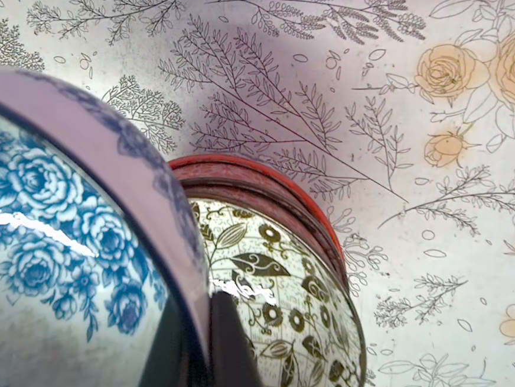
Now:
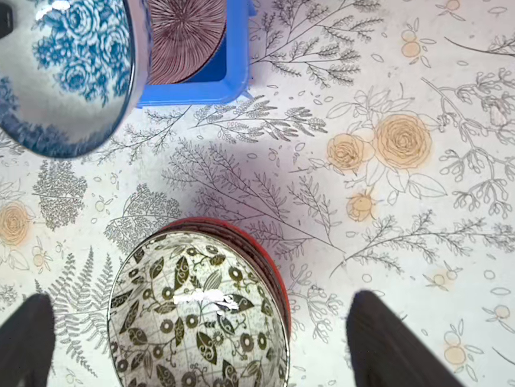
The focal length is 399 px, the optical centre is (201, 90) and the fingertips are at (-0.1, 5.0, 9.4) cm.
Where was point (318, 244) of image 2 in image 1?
[372, 187]
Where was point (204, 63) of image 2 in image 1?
out of view
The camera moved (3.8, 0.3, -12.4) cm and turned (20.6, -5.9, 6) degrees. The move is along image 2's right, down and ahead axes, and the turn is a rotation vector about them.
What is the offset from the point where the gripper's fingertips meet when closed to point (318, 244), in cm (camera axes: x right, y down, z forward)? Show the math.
Match in image 1: (372, 187)
Lens distortion: small
With the camera's turn undone = (372, 187) rotated by (-20.6, 5.9, -6) degrees = (479, 346)
Parallax in x = 479 - 318 = 161 px
Pixels from centre = 479 - 201 = 278 px
Depth = (focal length * move right - pixels from centre * move ahead) / parallax = (399 * 3.8 - 278 * (-12.4)) / 161 = (1516.2 - (-3447.2)) / 161 = 4963.4 / 161 = 30.8 cm
Right of the camera ≈ 9.0 cm
Down from the camera ≈ 11.2 cm
From the fingertips = (right, down, depth) - fingertips = (9.0, 11.2, 30.8) - (-0.1, 5.0, 9.4) = (9.1, 6.2, 21.4) cm
Is that point where the fingertips would close? no
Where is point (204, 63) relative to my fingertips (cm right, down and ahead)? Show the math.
Match in image 1: out of view, so can't triangulate
Estimated depth ≈ 28.4 cm
Right of the camera = (x - centre x) * depth / focal length = (204 - 201) * 28.4 / 399 = 0.2 cm
Down from the camera = (y - centre y) * depth / focal length = (63 - 90) * 28.4 / 399 = -1.9 cm
From the fingertips = (right, down, depth) - fingertips = (0.2, -1.9, 28.4) - (-0.1, 5.0, 9.4) = (0.3, -6.9, 19.0) cm
Is that point where the fingertips would close? no
